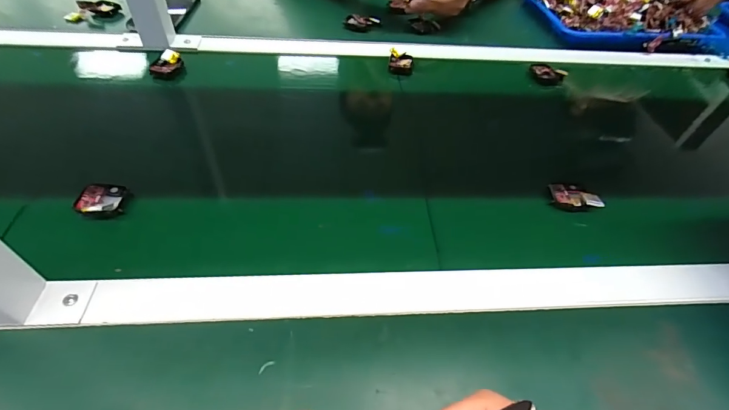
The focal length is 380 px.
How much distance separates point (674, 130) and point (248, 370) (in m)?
2.486

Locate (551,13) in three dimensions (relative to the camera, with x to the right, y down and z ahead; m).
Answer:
(0.352, -0.362, 0.712)

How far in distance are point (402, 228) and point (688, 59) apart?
660mm

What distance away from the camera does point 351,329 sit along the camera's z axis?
0.316 metres

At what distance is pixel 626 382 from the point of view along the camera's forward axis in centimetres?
30.1

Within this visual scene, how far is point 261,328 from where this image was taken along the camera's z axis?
0.310 meters

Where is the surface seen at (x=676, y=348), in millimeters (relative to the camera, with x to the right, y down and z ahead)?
(274, 126, 332)

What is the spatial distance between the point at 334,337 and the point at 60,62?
0.562 metres

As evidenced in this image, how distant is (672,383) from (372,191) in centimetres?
90.4

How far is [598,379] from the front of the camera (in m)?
0.297

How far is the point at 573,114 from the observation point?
1198mm

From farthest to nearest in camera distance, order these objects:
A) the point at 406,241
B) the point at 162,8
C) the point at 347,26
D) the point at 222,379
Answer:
the point at 347,26 → the point at 162,8 → the point at 406,241 → the point at 222,379

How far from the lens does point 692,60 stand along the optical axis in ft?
2.246

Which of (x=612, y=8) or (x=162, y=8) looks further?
(x=612, y=8)

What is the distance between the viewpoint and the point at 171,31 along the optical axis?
577 mm

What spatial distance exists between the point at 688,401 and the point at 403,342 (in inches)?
9.12

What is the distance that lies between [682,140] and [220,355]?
248.1 centimetres

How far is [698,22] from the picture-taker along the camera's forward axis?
2.281ft

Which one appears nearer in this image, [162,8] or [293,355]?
[293,355]

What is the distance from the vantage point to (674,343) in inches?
13.10

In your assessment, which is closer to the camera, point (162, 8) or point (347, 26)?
point (162, 8)

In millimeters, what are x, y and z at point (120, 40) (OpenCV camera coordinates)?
(-368, -249, 571)

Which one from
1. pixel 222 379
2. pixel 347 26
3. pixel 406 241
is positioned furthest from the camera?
pixel 347 26
